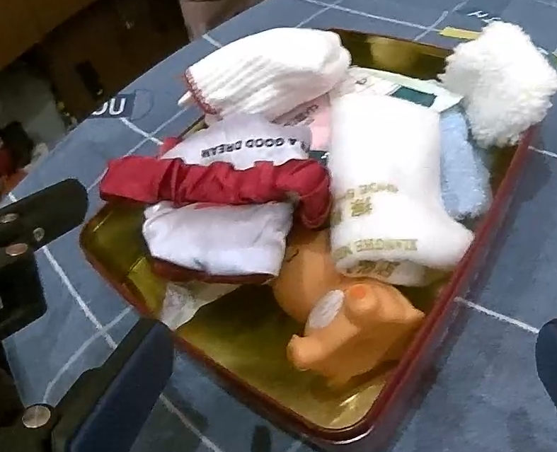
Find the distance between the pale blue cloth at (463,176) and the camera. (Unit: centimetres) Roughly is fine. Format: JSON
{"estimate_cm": 19}

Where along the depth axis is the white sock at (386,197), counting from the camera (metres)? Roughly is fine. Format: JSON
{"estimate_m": 0.15}

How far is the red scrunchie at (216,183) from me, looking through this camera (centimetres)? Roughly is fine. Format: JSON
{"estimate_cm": 17}

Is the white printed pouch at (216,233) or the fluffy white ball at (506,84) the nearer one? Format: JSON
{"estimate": "white printed pouch"}

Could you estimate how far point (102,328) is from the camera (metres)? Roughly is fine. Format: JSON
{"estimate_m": 0.23}

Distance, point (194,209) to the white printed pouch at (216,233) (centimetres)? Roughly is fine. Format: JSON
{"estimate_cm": 2}

